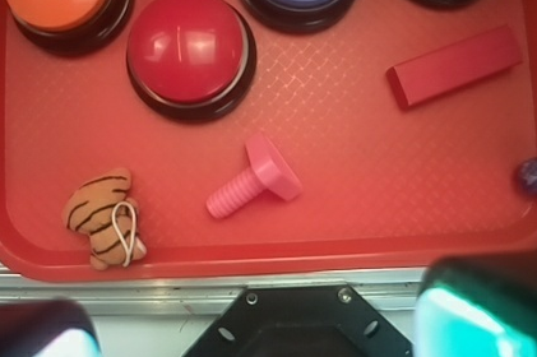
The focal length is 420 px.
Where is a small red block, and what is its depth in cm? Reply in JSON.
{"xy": [454, 68], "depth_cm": 28.0}
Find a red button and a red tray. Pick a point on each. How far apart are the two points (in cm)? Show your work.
Red button: pixel (189, 49), depth ≈ 25.8 cm
Red tray: pixel (258, 258), depth ≈ 28.0 cm
Offset in the image plane ≈ 13.9 cm
Depth offset = 28.0 - 25.8 = 2.2 cm
Total distance = √(offset in the image plane² + depth offset²) = √(13.9² + 2.2²) = 14.1 cm
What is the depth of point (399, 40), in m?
0.294
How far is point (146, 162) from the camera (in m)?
0.289
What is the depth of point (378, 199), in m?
0.290
